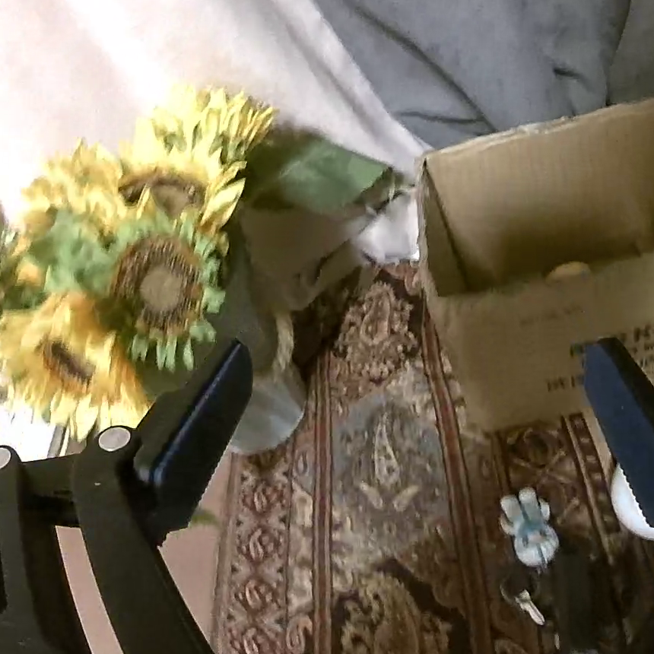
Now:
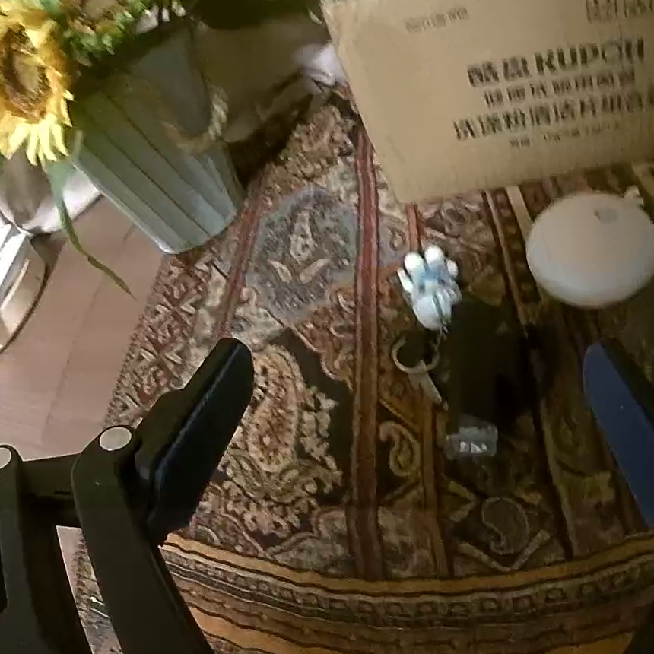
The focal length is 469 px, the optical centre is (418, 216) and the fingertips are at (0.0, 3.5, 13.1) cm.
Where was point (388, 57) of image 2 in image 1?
[497, 341]
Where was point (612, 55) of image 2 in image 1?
out of view
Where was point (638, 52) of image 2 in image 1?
out of view
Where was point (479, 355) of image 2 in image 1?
[575, 585]
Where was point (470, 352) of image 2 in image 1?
[567, 583]
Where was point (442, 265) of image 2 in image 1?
[537, 508]
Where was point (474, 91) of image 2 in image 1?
[572, 360]
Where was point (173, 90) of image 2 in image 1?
[239, 333]
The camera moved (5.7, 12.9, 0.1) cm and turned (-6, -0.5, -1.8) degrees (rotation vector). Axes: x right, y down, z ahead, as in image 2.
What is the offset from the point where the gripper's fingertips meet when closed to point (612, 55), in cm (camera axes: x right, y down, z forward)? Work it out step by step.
In image 1: out of view, so can't triangulate
Depth ≈ 23.5 cm
Right of the camera ≈ 10.8 cm
Down from the camera ≈ -9.0 cm
From the fingertips = (right, down, depth) − fingertips = (10.8, -9.0, 23.5) − (0.0, 3.5, 13.1) = (10.8, -12.5, 10.4) cm
Between the fingers? no
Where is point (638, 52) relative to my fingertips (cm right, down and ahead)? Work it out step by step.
In image 1: out of view, so can't triangulate
Depth ≈ 23.2 cm
Right of the camera ≈ 12.4 cm
Down from the camera ≈ -9.2 cm
From the fingertips = (right, down, depth) − fingertips = (12.4, -9.2, 23.2) − (0.0, 3.5, 13.1) = (12.4, -12.7, 10.1) cm
Between the fingers? no
